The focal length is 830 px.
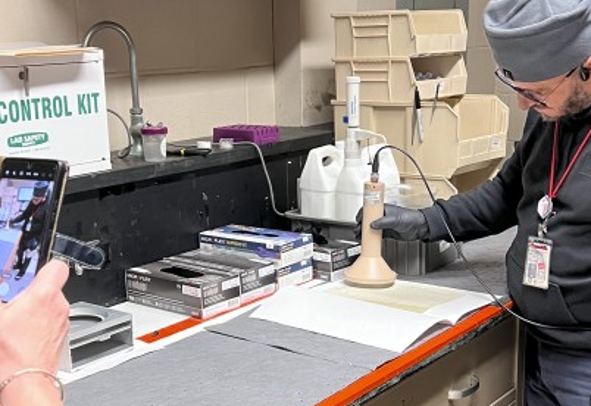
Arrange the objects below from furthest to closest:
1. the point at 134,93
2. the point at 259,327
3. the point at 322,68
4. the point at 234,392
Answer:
the point at 322,68 → the point at 134,93 → the point at 259,327 → the point at 234,392

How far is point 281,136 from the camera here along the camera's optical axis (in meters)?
2.36

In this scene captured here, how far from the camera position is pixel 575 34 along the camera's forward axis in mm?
1548

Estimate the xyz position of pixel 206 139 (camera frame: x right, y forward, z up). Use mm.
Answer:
(-250, 2320, 179)

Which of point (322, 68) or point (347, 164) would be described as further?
point (322, 68)

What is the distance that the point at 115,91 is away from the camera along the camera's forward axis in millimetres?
2102

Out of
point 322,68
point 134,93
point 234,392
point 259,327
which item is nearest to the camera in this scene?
point 234,392

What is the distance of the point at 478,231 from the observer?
204cm

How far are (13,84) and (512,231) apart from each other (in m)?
1.51

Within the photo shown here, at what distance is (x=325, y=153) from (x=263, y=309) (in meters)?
0.57

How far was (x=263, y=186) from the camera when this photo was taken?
7.36 feet

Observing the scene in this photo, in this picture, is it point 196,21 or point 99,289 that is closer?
point 99,289

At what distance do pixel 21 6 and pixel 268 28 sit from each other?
86cm

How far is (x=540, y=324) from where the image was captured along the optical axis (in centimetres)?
178

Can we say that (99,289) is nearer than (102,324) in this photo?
No

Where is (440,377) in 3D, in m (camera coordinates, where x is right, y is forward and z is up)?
(0.30, 1.74, -0.36)

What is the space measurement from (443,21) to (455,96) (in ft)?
0.73

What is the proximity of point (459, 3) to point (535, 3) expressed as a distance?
5.72 ft

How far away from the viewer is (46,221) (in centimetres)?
110

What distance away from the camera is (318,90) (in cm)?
259

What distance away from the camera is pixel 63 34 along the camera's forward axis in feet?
6.43

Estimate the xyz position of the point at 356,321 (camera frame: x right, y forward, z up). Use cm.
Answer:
(12, 170, -24)

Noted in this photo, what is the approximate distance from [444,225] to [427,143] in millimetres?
421
